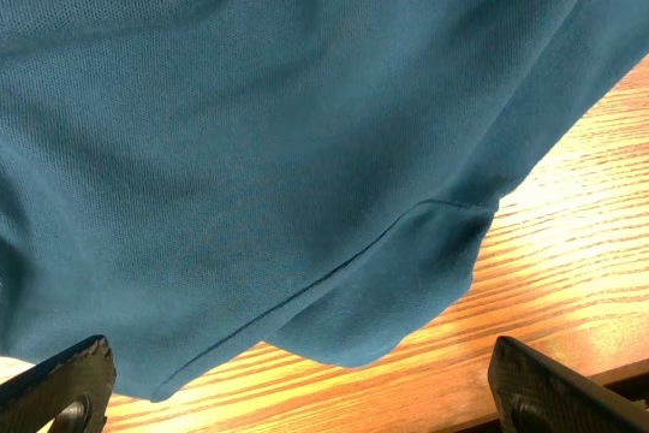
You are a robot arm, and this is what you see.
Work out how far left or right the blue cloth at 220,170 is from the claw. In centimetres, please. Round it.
Looks like 4 cm left.

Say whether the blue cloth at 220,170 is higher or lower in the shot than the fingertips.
The blue cloth at 220,170 is higher in the shot.

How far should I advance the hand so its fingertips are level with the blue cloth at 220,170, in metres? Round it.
Close to 0.10 m.

